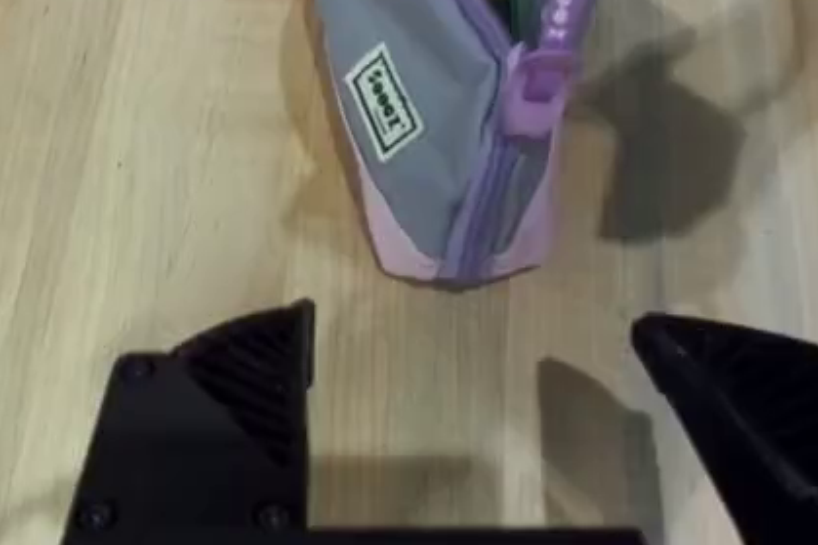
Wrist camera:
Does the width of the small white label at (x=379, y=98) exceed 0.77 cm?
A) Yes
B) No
A) Yes
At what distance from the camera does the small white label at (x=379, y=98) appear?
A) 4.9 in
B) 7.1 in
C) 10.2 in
C) 10.2 in
